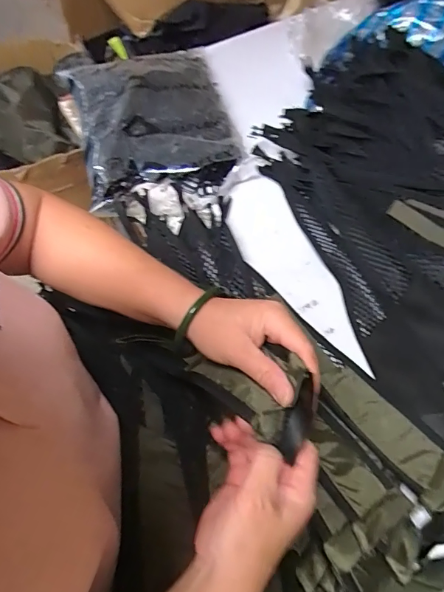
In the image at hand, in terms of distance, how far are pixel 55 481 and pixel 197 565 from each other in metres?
0.12

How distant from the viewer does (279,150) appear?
655 millimetres

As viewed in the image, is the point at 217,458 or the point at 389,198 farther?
the point at 389,198

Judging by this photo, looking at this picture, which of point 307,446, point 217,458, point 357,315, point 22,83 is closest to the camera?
point 307,446

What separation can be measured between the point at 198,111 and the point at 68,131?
60.5 cm

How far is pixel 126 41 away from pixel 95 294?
3.116 feet

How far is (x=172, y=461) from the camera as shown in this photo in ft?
1.41

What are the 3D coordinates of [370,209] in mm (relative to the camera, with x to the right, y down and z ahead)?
(200, -116, 550)

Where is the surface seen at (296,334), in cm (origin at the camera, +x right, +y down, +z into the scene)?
(5.8, 3.0, 32.0)

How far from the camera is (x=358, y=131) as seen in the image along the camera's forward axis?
589 millimetres

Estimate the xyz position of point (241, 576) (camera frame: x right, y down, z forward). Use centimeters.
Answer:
(1.3, 19.0, 27.7)

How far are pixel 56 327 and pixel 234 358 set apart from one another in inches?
6.04

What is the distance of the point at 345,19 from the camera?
0.85 meters

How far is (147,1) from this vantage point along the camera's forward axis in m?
1.03

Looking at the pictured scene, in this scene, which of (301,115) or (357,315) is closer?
(357,315)

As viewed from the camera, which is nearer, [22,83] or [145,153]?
[145,153]

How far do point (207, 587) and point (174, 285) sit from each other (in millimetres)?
229

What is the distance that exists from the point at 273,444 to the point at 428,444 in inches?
9.28

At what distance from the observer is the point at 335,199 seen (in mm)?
587

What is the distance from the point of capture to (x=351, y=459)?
0.40 m

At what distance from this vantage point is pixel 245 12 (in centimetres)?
110.4

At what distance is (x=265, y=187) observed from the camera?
26.00 inches

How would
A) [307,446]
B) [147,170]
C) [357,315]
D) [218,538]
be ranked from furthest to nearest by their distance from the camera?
[147,170], [357,315], [307,446], [218,538]
